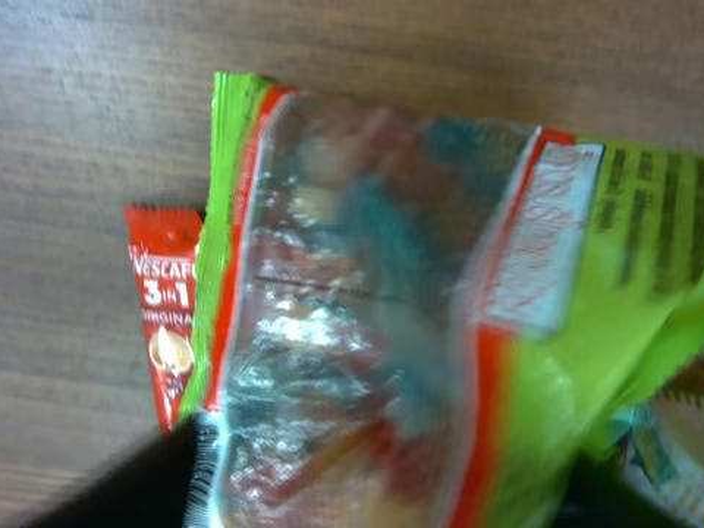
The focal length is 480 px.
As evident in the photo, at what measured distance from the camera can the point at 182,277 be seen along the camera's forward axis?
16.0cm

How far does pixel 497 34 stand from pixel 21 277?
0.613 feet

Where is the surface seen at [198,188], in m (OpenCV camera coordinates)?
(-0.052, -0.026, 0.163)

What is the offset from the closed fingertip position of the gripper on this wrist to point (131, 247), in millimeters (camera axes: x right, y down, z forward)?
(-78, -40, 69)

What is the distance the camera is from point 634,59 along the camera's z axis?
0.459 ft

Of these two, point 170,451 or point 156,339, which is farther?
point 156,339

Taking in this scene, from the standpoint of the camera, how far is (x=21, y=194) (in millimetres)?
169

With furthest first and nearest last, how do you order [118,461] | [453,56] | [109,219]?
[118,461]
[109,219]
[453,56]

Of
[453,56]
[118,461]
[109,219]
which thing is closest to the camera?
[453,56]

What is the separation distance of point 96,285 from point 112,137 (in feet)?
0.181

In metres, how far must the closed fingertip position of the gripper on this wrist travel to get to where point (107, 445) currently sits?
0.155

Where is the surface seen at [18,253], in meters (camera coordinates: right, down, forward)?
(-0.122, -0.004, 0.176)

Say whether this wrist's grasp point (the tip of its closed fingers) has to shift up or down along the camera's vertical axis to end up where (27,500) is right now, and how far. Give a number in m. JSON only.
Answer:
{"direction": "down", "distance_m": 0.071}

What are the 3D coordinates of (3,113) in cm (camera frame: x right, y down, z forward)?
(-11.6, -5.0, 16.0)

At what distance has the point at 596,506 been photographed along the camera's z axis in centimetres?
6.2

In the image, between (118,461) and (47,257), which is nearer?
(47,257)

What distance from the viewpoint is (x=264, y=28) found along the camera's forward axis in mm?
146

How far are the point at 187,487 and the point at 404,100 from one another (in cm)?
12.1

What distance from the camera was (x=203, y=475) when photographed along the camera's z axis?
7.5 centimetres

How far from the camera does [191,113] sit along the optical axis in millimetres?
155

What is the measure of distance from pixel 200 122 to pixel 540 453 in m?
0.138

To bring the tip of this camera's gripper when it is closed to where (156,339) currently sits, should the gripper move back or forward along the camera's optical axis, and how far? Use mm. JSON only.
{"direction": "forward", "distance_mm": 75}

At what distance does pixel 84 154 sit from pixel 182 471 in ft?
0.420

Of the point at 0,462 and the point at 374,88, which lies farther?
the point at 0,462

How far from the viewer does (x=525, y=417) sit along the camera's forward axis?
7.2 centimetres

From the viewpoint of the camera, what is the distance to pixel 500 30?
0.140m

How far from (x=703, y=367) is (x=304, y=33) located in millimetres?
161
